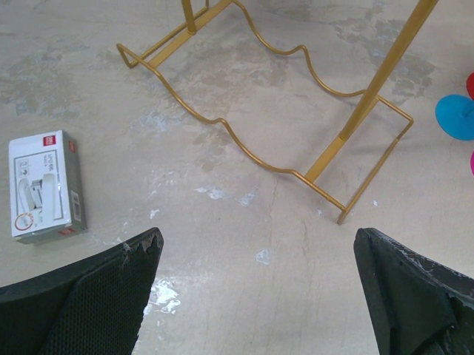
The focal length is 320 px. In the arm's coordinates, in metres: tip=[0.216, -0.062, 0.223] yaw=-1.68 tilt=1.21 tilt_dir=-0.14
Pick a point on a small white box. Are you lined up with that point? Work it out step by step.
Small white box: at (44, 168)
Where the gripper would land if lowered straight down: (255, 275)
Offset right in the image: about -0.224 m
Offset up in the image: about 0.100 m
Image right, in the arm's axes = (cos(yaw), sin(yaw)) = (cos(-1.68), sin(-1.68)) = (-0.109, -0.994)
Image up, in the arm's axes = (-sin(yaw), cos(yaw)) = (0.994, -0.109)
Move = offset right * image right + offset up * image up = -0.224 * (-0.109, -0.994) + 0.100 * (0.994, -0.109) = (0.124, 0.212) m
New position = tip + move = (0.216, -0.062) + (0.124, 0.212) = (0.340, 0.150) m
Distance to move = sqrt(0.124^2 + 0.212^2) = 0.246 m
Lined up (within 0.02 m)? 0.246 >= 0.02, so no
